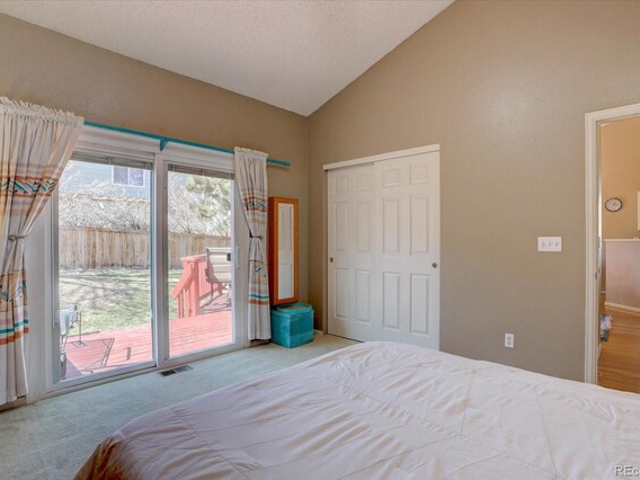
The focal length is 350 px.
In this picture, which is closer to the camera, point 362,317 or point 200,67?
point 200,67

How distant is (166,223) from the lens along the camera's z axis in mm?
3284

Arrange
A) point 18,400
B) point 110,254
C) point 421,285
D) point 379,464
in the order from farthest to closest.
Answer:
point 421,285 > point 110,254 > point 18,400 > point 379,464

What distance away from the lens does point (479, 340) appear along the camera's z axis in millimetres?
3149

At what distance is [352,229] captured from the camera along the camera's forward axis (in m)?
4.19

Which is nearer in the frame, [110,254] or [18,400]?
[18,400]

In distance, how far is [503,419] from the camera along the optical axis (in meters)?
1.08

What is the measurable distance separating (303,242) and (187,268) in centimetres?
156

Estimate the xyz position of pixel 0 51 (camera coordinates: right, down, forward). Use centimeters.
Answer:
(-222, -131, 247)

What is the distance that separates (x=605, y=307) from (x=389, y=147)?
525 centimetres

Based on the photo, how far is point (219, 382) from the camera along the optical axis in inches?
116

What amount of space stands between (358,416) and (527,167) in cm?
264

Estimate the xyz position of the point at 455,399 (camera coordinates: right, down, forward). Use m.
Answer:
(0.48, 0.56, 1.22)

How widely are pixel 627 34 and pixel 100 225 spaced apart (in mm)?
4277

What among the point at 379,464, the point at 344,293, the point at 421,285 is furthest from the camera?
the point at 344,293

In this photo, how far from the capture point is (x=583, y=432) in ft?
3.32

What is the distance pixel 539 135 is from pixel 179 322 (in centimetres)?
362

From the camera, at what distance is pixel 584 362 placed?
261 cm

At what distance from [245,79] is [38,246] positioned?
7.81 ft

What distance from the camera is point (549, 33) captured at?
2741 mm

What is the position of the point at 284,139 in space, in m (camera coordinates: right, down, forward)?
(-0.43, -1.24, 4.31)

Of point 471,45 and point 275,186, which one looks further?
point 275,186

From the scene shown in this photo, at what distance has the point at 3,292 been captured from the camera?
2.41 metres
